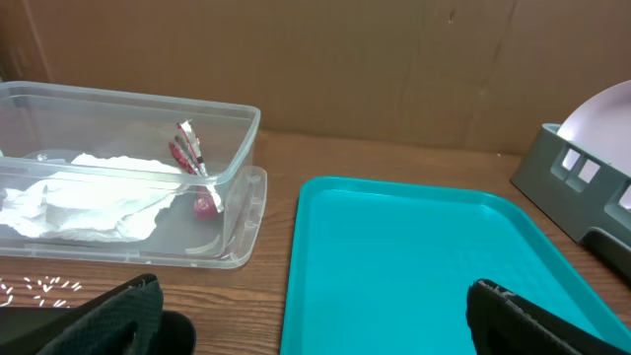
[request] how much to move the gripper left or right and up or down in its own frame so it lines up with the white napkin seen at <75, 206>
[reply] left: 217 millimetres / down: 75 millimetres
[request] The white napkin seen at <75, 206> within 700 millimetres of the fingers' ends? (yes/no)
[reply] yes
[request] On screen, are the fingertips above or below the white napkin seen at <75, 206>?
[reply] below
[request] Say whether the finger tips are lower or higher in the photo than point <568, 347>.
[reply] higher
